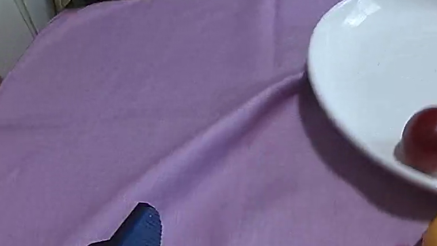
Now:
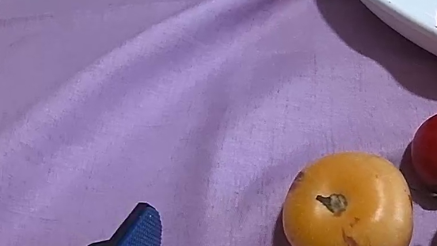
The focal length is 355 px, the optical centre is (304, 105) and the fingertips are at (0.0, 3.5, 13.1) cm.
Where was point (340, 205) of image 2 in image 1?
out of view
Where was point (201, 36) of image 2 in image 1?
[197, 169]
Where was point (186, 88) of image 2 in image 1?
[189, 219]
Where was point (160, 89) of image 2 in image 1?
[168, 219]
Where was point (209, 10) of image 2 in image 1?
[201, 145]
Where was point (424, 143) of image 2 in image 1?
out of view
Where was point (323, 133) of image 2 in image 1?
out of view
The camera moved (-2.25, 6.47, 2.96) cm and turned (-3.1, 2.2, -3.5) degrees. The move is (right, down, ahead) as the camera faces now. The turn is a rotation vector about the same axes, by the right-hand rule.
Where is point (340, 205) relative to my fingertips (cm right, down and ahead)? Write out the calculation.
Match in image 1: out of view, so can't triangulate
Depth by eye: about 10.7 cm
Right of the camera = (x - centre x) * depth / focal length = (340 - 304) * 10.7 / 355 = 1.1 cm
Down from the camera = (y - centre y) * depth / focal length = (205 - 105) * 10.7 / 355 = 3.0 cm
From the fingertips = (right, down, depth) - fingertips = (1.1, 3.0, 10.7) - (0.0, 3.5, 13.1) = (1.1, -0.5, -2.4) cm
Is that point where the fingertips would close? maybe
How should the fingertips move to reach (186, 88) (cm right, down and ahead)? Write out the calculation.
Match in image 1: (189, 219)
Lens distortion: too large to triangulate
Depth by eye: about 17.8 cm
Right of the camera: about -6.2 cm
Down from the camera: about -0.9 cm
From the fingertips = (right, down, depth) - fingertips = (-6.2, -0.9, 17.8) - (0.0, 3.5, 13.1) = (-6.2, -4.4, 4.7) cm
Is that point where the fingertips would close? no
